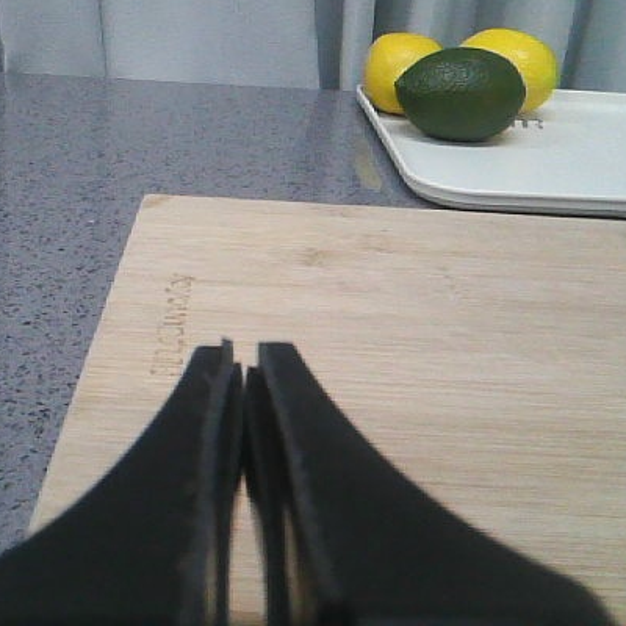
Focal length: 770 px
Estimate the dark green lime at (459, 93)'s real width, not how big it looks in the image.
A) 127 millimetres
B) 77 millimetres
B)
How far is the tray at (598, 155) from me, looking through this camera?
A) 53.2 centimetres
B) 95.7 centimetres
A)
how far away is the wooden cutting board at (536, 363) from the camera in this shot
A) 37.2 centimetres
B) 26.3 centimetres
B)
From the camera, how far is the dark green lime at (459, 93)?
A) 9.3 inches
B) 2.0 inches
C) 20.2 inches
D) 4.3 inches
C)
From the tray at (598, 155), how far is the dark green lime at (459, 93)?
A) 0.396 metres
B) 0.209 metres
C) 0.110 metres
C)
